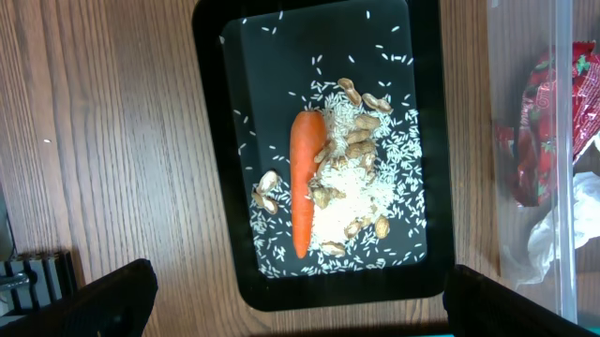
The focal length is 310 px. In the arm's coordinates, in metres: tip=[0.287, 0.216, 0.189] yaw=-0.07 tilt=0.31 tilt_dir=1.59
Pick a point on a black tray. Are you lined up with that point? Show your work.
Black tray: pixel (225, 140)
Spot straight below the gripper: (305, 181)
Error right in the picture ≈ -0.075 m
Error up in the picture ≈ 0.033 m
Picture right, in the arm's axes = (cos(yaw), sin(yaw)) = (cos(-0.07), sin(-0.07)) = (0.998, -0.070)
Picture up, in the arm's axes = (-sin(yaw), cos(yaw)) = (0.070, 0.998)
Move = error right * picture right + error up * picture up = -0.075 * (0.998, -0.070) + 0.033 * (0.070, 0.998) = (-0.073, 0.038) m
Target = tip + move = (0.287, 0.216) + (-0.073, 0.038) = (0.214, 0.254) m
Distance to move = sqrt((-0.073)^2 + 0.038^2) = 0.082 m
Lined up (within 0.02 m)? 0.082 >= 0.02, so no
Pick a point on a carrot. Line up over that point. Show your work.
Carrot: pixel (303, 183)
Spot straight below the gripper: (305, 181)
Error right in the picture ≈ -0.003 m
Error up in the picture ≈ -0.002 m
Picture right, in the arm's axes = (cos(yaw), sin(yaw)) = (cos(-0.07), sin(-0.07)) = (0.998, -0.070)
Picture up, in the arm's axes = (-sin(yaw), cos(yaw)) = (0.070, 0.998)
Move = error right * picture right + error up * picture up = -0.003 * (0.998, -0.070) + (-0.002) * (0.070, 0.998) = (-0.003, -0.002) m
Target = tip + move = (0.287, 0.216) + (-0.003, -0.002) = (0.284, 0.214) m
Distance to move = sqrt((-0.003)^2 + (-0.002)^2) = 0.004 m
Lined up already (within 0.02 m)? 0.004 < 0.02, so yes
